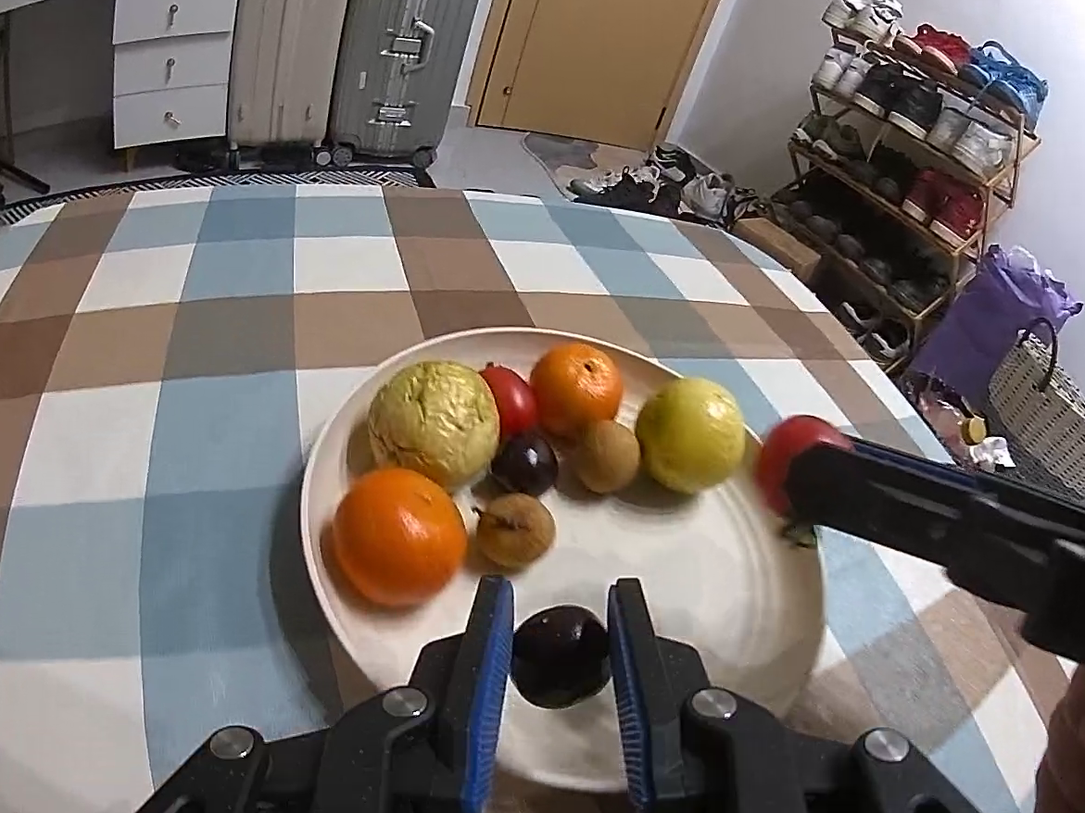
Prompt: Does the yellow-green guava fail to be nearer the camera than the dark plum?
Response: Yes

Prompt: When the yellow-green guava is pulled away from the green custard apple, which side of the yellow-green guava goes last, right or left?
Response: Left

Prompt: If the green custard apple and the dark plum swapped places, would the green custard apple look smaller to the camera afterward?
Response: No

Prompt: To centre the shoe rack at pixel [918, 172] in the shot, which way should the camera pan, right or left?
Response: Right

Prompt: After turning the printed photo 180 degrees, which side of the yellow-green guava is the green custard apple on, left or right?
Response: Right

